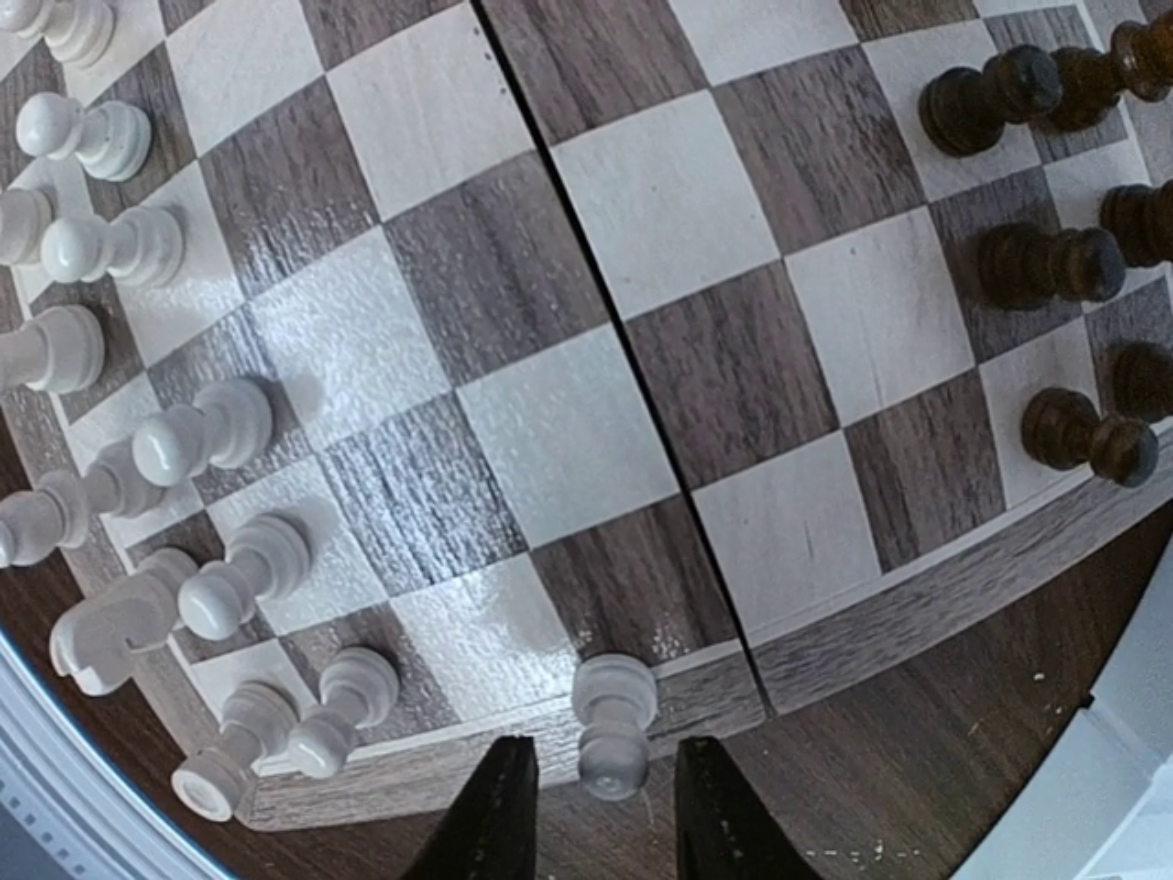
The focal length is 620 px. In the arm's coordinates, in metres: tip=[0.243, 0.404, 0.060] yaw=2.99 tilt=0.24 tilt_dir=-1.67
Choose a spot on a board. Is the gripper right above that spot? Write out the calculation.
Board: at (592, 292)
Spot straight below the gripper: (605, 767)
Offset right in the image ≈ -0.001 m
Offset up in the image ≈ 0.075 m
Image right, in the arm's axes = (cos(yaw), sin(yaw)) = (cos(2.99), sin(2.99)) = (-0.989, 0.151)
Image up, in the arm's axes = (-sin(yaw), cos(yaw)) = (-0.151, -0.989)
Move = offset right × image right + offset up × image up = -0.001 × (-0.989, 0.151) + 0.075 × (-0.151, -0.989) = (-0.010, -0.074) m
Target = tip + move = (0.243, 0.404) + (-0.010, -0.074) = (0.233, 0.330) m
Length of the move = √((-0.010)² + (-0.074)²) = 0.075 m
Lined up (within 0.02 m)? 0.075 ≥ 0.02, so no
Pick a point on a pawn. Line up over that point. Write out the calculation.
Pawn: at (226, 426)
Spot straight below the gripper: (605, 767)
Offset right in the image ≈ -0.062 m
Offset up in the image ≈ 0.056 m
Image right, in the arm's axes = (cos(yaw), sin(yaw)) = (cos(2.99), sin(2.99)) = (-0.989, 0.151)
Image up, in the arm's axes = (-sin(yaw), cos(yaw)) = (-0.151, -0.989)
Move = offset right × image right + offset up × image up = -0.062 × (-0.989, 0.151) + 0.056 × (-0.151, -0.989) = (0.053, -0.065) m
Target = tip + move = (0.243, 0.404) + (0.053, -0.065) = (0.296, 0.339) m
Length of the move = √(0.053² + (-0.065)²) = 0.084 m
Lined up before the move (within 0.02 m)? 0.084 ≥ 0.02, so no
